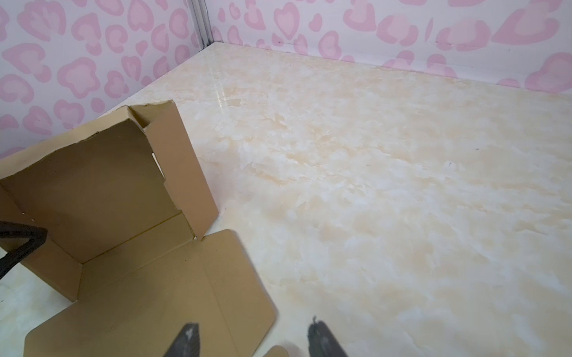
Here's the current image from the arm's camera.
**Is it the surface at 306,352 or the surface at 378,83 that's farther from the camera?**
the surface at 378,83

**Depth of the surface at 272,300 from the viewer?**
10.6 inches

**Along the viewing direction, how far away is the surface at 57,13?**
19.7 inches

